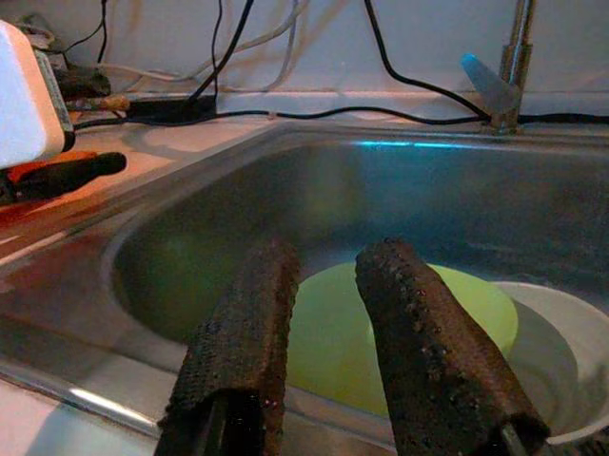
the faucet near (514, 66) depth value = 39.1 cm
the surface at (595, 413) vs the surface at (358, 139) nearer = the surface at (595, 413)
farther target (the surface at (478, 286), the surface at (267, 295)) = the surface at (478, 286)
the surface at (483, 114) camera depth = 44.3 cm
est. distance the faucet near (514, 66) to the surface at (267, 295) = 42.8 cm
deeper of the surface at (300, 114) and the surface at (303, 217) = the surface at (300, 114)
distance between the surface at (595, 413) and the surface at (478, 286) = 11.4 cm
